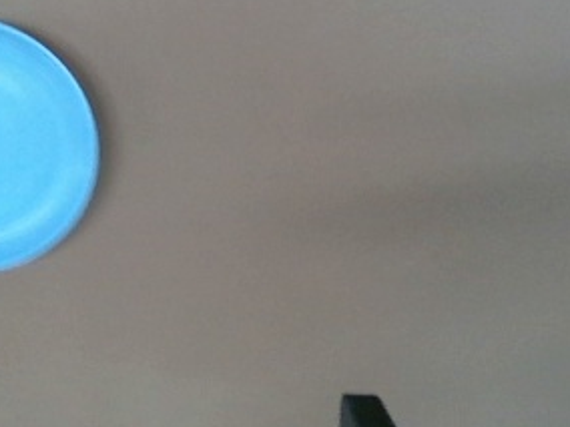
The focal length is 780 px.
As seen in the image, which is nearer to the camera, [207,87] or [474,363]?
[207,87]

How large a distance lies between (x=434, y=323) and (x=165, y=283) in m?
0.23

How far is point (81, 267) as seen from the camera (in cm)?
62.8

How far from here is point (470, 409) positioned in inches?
28.41

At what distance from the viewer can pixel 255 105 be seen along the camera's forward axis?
607 mm

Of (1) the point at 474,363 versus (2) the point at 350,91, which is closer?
(2) the point at 350,91

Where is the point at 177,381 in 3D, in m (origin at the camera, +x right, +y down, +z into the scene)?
(-0.093, 0.142, 0.673)

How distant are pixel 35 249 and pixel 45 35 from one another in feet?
0.55

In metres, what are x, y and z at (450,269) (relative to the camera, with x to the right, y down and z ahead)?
(0.134, 0.044, 0.676)

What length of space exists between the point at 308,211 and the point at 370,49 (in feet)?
0.45

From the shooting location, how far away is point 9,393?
2.144 feet

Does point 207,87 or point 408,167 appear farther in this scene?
point 408,167

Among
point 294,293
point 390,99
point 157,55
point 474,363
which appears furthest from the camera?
point 474,363

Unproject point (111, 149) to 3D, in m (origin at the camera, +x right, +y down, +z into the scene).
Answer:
(-0.137, -0.050, 0.600)

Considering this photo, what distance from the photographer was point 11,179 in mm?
592

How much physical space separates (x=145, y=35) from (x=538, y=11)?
0.30 meters

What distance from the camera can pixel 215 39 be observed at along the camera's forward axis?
1.923ft

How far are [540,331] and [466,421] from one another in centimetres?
10.2

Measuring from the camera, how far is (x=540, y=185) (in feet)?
2.18

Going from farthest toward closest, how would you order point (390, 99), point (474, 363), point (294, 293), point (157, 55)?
point (474, 363), point (294, 293), point (390, 99), point (157, 55)

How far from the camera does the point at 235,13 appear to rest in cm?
58.2

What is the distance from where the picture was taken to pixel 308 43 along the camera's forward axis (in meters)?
0.60

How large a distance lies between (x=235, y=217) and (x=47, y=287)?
0.17 m
